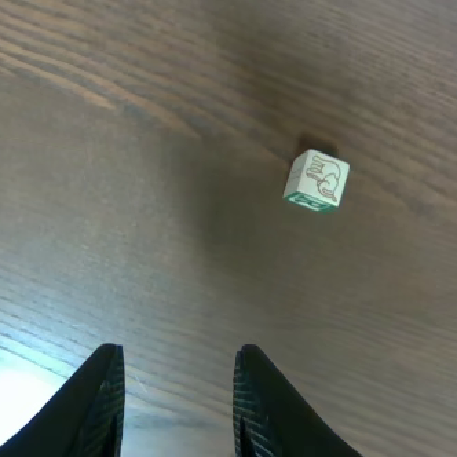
Question: From the fingertips, how far forward (along the gripper axis) is the cube at pixel (317, 176)? (Unit: m)
Answer: The cube at pixel (317, 176): 0.200 m.

Question: What lateral correction lines the TCP up with the cube at pixel (317, 176)? (Unit: m)
Answer: It's 0.092 m right.

